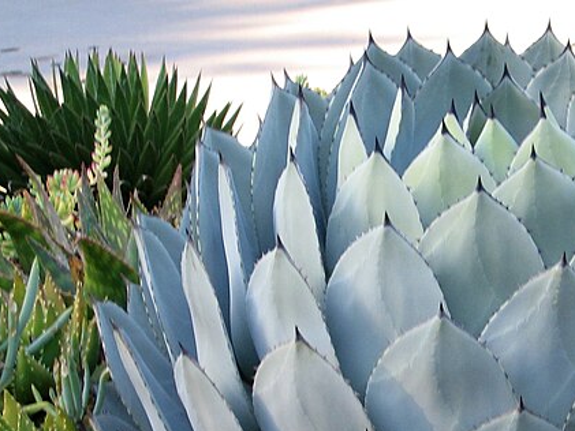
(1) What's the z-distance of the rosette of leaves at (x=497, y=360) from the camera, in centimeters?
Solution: about 162.4 cm
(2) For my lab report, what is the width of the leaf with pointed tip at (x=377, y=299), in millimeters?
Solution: about 90 mm
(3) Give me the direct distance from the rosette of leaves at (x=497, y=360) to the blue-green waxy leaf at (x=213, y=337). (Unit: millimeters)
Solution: about 273 mm
